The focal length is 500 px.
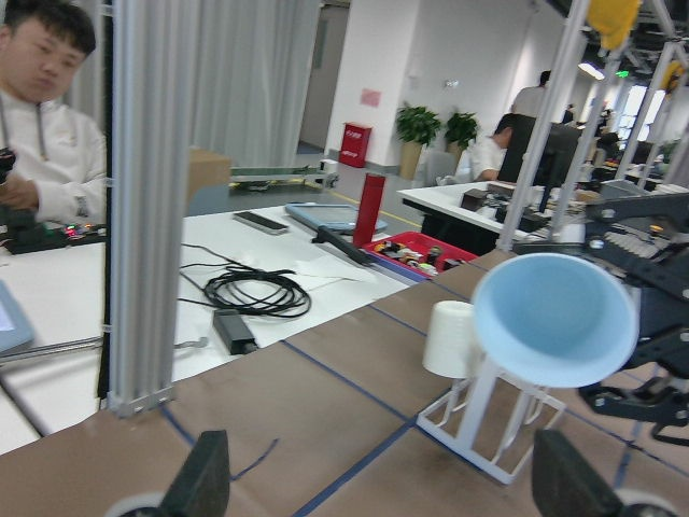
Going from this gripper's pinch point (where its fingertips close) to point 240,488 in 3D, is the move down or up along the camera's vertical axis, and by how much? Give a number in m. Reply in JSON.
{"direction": "down", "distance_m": 0.173}

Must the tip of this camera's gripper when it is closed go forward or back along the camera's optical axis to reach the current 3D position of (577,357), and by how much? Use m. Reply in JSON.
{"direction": "forward", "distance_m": 0.169}

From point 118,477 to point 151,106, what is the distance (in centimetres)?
35.2

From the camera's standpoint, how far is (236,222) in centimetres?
146.0

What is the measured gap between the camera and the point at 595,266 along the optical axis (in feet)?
1.04

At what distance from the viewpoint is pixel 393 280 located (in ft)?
4.28

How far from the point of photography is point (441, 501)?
55.1 cm

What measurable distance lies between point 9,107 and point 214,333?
35.72 inches

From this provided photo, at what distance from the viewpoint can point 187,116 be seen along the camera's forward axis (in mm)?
470

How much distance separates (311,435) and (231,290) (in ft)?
1.70

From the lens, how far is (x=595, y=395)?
0.33 m

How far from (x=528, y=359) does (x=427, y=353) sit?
312 mm

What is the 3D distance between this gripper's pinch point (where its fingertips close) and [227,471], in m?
0.05

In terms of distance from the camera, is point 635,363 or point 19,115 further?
point 19,115

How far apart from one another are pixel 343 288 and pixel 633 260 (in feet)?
2.96

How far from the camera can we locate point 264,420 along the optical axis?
1.986 feet

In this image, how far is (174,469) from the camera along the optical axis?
20.03 inches

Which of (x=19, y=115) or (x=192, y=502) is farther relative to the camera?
(x=19, y=115)

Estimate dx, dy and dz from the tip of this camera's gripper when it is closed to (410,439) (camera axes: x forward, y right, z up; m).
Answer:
(0.472, 0.068, -0.170)

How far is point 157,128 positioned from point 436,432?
488 mm

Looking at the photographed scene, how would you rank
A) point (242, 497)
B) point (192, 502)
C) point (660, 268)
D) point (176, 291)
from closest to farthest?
point (192, 502), point (660, 268), point (242, 497), point (176, 291)

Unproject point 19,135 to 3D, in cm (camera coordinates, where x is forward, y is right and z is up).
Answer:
(128.6, -84.6, 32.4)

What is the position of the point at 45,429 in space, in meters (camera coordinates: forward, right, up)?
(0.615, -0.372, -0.208)

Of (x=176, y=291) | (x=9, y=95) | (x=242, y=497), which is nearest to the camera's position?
(x=242, y=497)

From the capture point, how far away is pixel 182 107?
46.2 centimetres

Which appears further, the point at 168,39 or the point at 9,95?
the point at 9,95

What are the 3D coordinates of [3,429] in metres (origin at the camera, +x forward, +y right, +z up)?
(0.599, -0.414, -0.203)
